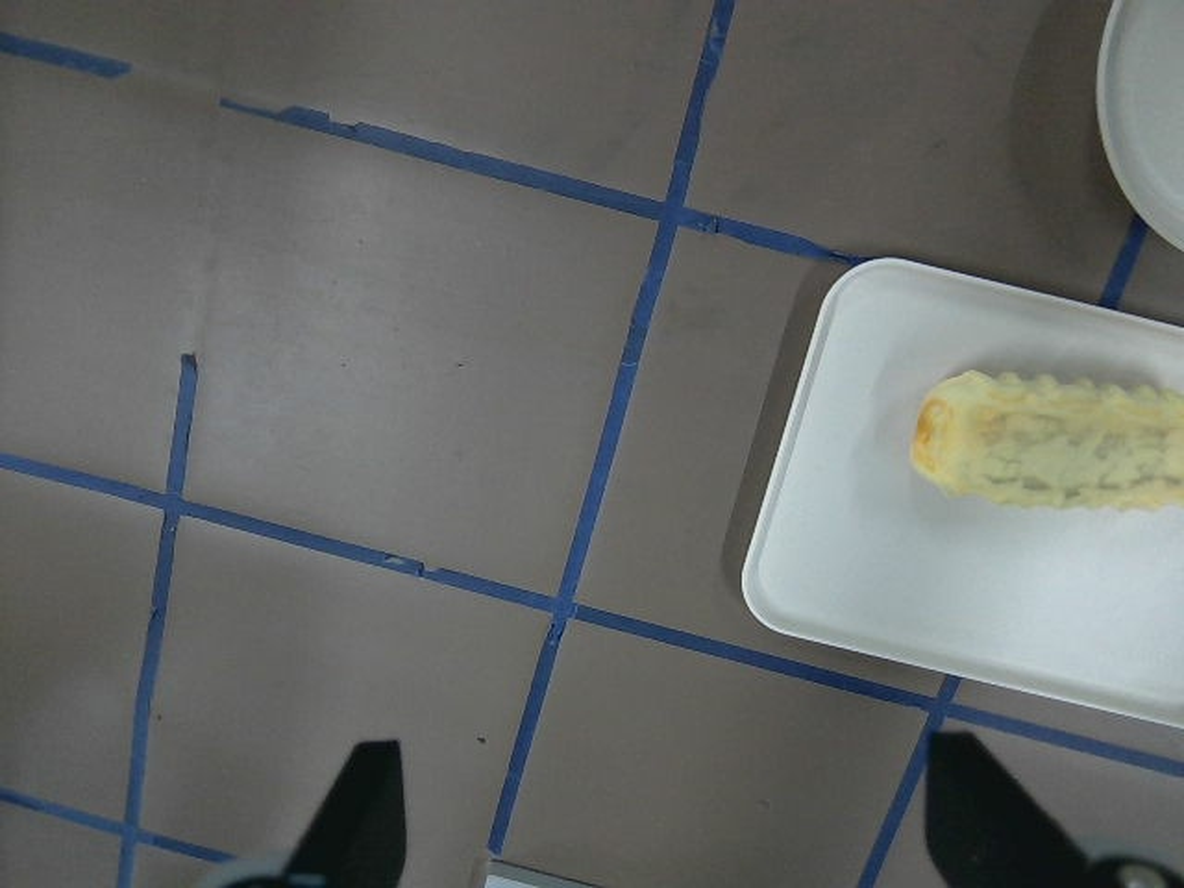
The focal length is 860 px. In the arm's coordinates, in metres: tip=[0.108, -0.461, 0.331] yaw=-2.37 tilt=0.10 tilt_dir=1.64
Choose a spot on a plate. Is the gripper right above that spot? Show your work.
Plate: pixel (1049, 602)
Going straight down, the gripper lands at: (656, 434)
Offset right in the picture ≈ 0.225 m
Offset up in the picture ≈ -0.102 m
Picture right, in the arm's axes = (cos(yaw), sin(yaw)) = (cos(-2.37), sin(-2.37)) = (-0.717, -0.697)
Picture up, in the arm's axes = (-sin(yaw), cos(yaw)) = (0.697, -0.717)
Move = offset right · picture right + offset up · picture up = 0.225 · (-0.717, -0.697) + (-0.102) · (0.697, -0.717) = (-0.232, -0.084) m
Goal = tip + move = (0.108, -0.461) + (-0.232, -0.084) = (-0.124, -0.545) m
Distance to move = √((-0.232)² + (-0.084)²) = 0.247 m
Lined up (within 0.02 m)? 0.247 ≥ 0.02, so no
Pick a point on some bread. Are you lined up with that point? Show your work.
Bread: pixel (1009, 439)
Going straight down, the gripper lands at: (656, 434)
Offset right in the picture ≈ 0.177 m
Offset up in the picture ≈ 0.004 m
Picture right, in the arm's axes = (cos(yaw), sin(yaw)) = (cos(-2.37), sin(-2.37)) = (-0.717, -0.697)
Picture up, in the arm's axes = (-sin(yaw), cos(yaw)) = (0.697, -0.717)
Move = offset right · picture right + offset up · picture up = 0.177 · (-0.717, -0.697) + 0.004 · (0.697, -0.717) = (-0.124, -0.126) m
Goal = tip + move = (0.108, -0.461) + (-0.124, -0.126) = (-0.016, -0.587) m
Distance to move = √((-0.124)² + (-0.126)²) = 0.177 m
Lined up (within 0.02 m)? 0.177 ≥ 0.02, so no
